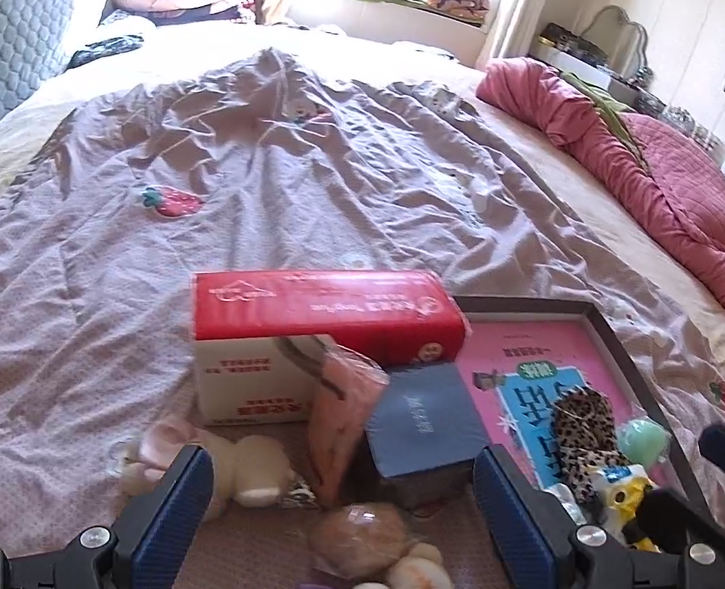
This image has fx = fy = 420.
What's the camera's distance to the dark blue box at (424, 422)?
Close to 23.6 cm.
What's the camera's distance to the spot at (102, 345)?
Close to 27.4 cm.
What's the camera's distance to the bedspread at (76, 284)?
Close to 31.2 cm.
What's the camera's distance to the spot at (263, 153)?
Close to 53.9 cm.
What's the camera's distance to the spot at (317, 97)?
Close to 69.1 cm.
